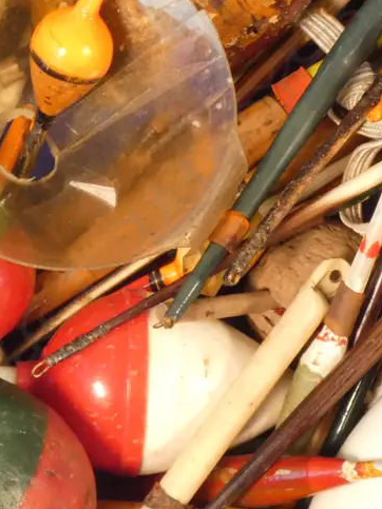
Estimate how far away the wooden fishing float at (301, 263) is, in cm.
65.7
